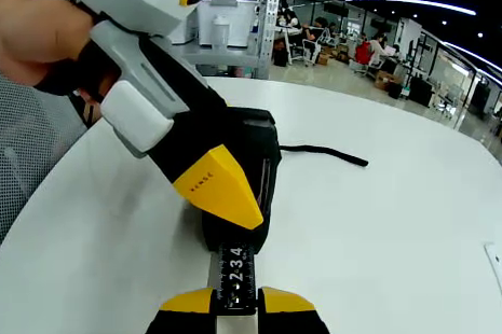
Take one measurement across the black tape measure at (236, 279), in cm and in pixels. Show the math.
Physical size ~ 2.0 cm
Endpoints: (219, 279), (254, 279)
Size in the image = 254 - 219 = 35 px
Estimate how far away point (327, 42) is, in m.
4.345
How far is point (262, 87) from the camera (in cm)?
42.5
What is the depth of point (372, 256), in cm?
15.8
